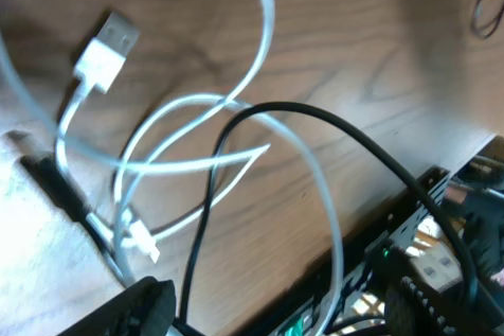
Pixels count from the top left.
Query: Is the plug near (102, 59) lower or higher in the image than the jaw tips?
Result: higher
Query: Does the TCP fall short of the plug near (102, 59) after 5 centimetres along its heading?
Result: yes
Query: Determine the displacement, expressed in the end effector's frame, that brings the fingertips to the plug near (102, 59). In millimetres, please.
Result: 71 millimetres left / 54 millimetres up / 71 millimetres forward
